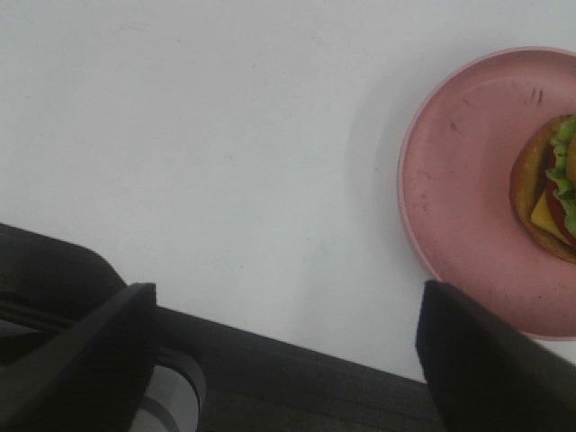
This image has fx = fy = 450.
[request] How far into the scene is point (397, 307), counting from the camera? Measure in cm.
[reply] 32.8
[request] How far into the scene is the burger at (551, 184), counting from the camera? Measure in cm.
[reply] 28.8
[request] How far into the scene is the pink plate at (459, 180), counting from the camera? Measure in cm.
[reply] 33.6
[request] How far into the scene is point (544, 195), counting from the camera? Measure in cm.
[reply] 29.3
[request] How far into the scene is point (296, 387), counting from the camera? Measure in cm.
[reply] 31.5
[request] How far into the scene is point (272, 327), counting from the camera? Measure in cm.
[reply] 31.9
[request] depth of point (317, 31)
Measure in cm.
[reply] 35.4
